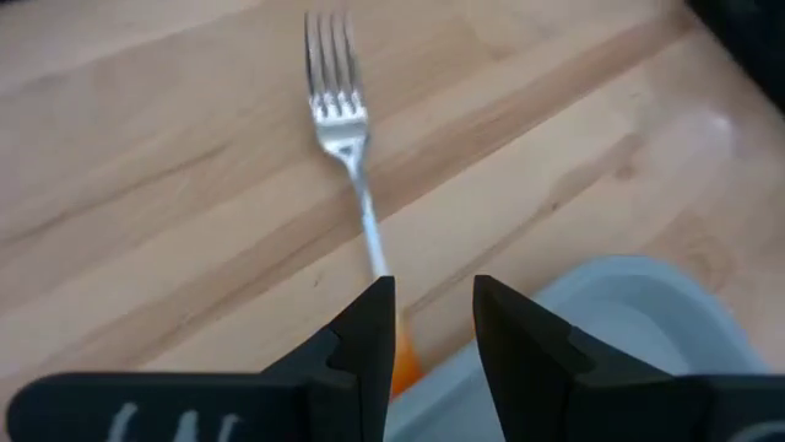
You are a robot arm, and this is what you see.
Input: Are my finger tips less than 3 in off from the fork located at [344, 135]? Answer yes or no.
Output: No.
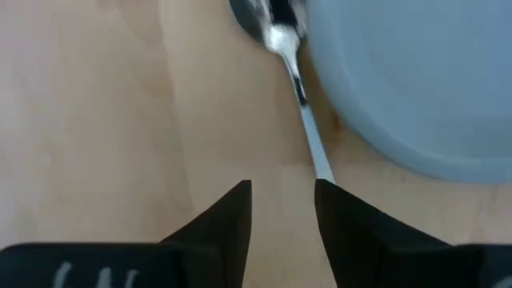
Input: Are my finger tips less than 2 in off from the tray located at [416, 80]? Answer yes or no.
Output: No.
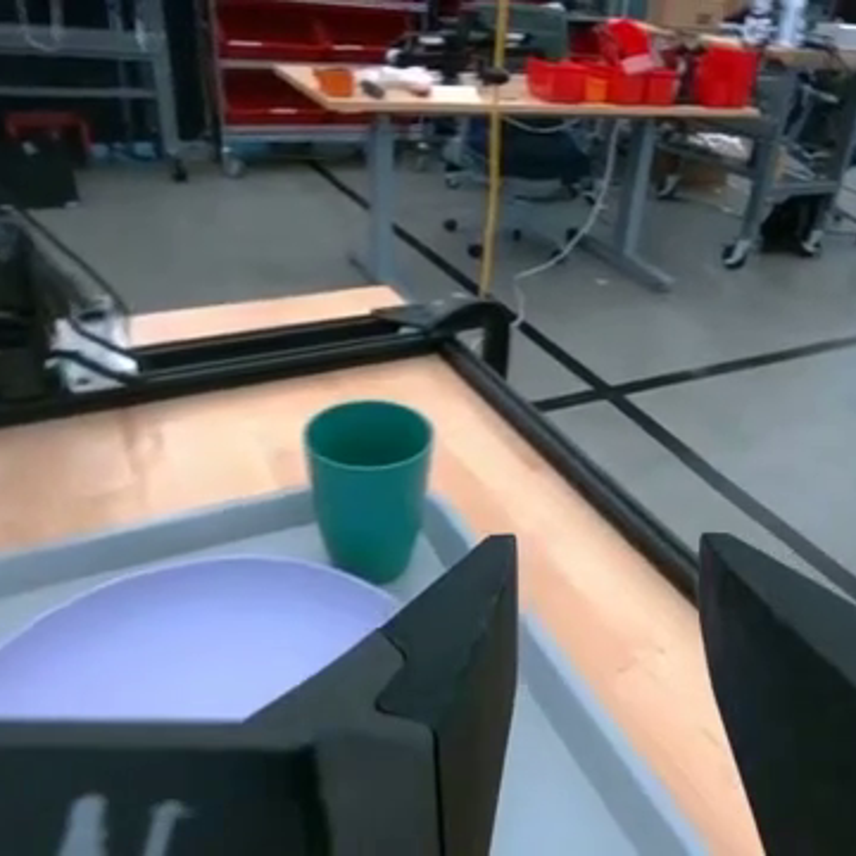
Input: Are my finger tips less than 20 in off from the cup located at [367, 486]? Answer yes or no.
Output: Yes.
